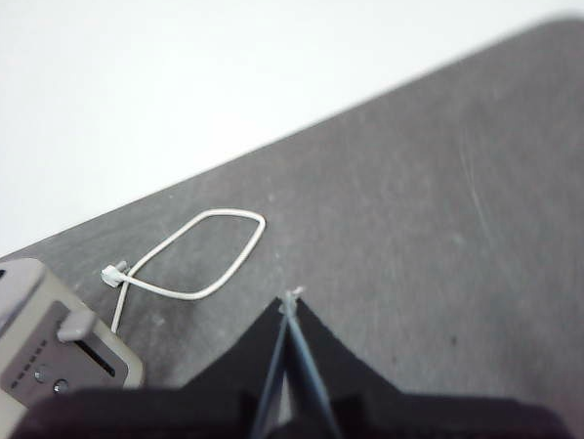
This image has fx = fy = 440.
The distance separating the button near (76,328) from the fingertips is 31 centimeters.
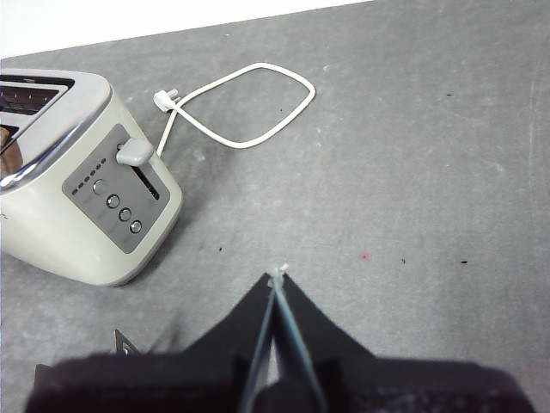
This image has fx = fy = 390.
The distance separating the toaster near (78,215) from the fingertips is 27 centimeters.
